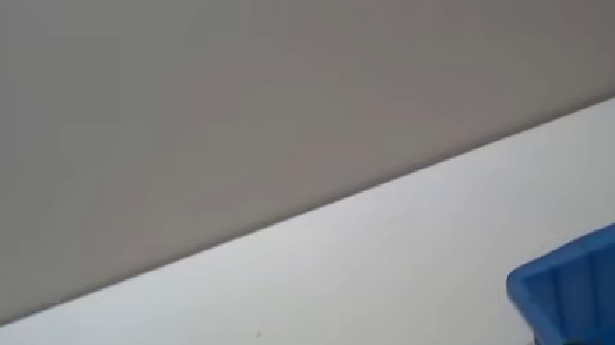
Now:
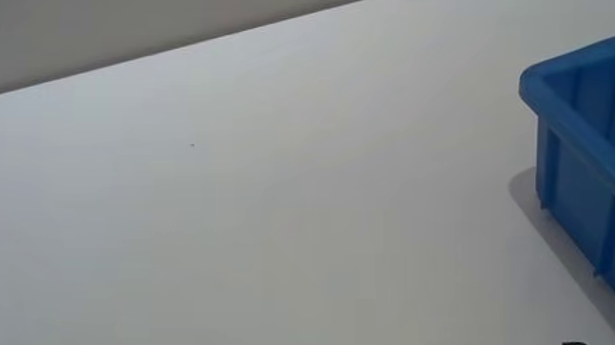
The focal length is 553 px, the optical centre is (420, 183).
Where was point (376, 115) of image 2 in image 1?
[408, 289]
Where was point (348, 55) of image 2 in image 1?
[387, 230]
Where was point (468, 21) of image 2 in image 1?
[489, 190]
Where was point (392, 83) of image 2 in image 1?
[422, 256]
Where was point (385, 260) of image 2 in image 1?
out of view
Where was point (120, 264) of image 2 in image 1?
out of view
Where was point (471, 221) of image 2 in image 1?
out of view
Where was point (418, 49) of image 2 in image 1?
[445, 221]
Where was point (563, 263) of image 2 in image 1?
out of view
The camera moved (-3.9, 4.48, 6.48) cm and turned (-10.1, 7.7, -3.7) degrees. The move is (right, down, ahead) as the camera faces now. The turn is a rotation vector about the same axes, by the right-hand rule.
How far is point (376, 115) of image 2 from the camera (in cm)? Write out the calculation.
Same point in image 1: (408, 289)
Lens distortion: small
Corrected for the turn = (408, 289) rotated by (10.1, -7.7, 3.7) degrees = (330, 187)
Shift in y = 187 - 115 = 72 px
Pixels from centre = 187 - 183 = 4 px
Depth = (focal length × move down - pixels from centre × move ahead) / shift = (553 × 4.48 - 4 × 6.48) / 72 = (2477.44 - 25.92) / 72 = 2451.52 / 72 = 34.0 cm
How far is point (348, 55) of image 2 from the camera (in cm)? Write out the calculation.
Same point in image 1: (387, 230)
Lens distortion: small
Corrected for the turn = (387, 230) rotated by (10.1, -7.7, 3.7) degrees = (311, 127)
Shift in y = 127 - 55 = 72 px
Pixels from centre = 127 - 183 = -56 px
Depth = (focal length × move down - pixels from centre × move ahead) / shift = (553 × 4.48 - (-56) × 6.48) / 72 = (2477.44 - (-362.88)) / 72 = 2840.32 / 72 = 39.4 cm
